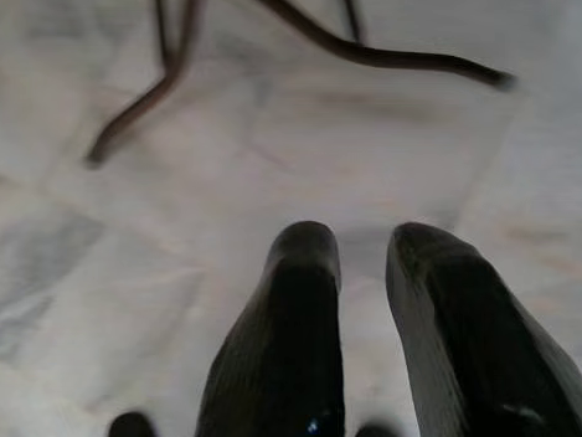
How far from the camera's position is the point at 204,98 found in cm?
82.0

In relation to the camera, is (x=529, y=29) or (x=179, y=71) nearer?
(x=179, y=71)

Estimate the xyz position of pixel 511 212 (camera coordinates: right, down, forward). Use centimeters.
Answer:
(29.4, -0.7, 66.4)

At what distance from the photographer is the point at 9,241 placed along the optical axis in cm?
80.8

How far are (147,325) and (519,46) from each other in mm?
715

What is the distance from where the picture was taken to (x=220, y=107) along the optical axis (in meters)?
0.815

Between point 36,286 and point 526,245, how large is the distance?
2.331ft

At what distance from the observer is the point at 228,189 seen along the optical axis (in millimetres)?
778

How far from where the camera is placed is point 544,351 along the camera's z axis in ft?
0.215

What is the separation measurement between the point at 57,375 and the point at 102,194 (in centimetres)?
27.7

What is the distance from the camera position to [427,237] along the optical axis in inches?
3.43

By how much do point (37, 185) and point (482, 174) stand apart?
0.696 m

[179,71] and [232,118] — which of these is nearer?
[179,71]

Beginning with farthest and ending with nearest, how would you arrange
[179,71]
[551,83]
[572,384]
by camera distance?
[551,83]
[179,71]
[572,384]

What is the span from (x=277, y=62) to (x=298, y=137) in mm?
135

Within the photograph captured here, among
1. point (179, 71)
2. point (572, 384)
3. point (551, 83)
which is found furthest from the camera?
point (551, 83)

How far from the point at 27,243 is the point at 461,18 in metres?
0.789

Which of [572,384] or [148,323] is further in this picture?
[148,323]

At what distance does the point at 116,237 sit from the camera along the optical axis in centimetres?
77.5

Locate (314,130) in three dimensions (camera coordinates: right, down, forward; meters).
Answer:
(0.038, -0.138, 0.794)

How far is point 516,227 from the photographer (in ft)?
2.146

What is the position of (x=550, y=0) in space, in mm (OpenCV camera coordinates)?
(424, -356, 808)

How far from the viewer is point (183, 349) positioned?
0.689m
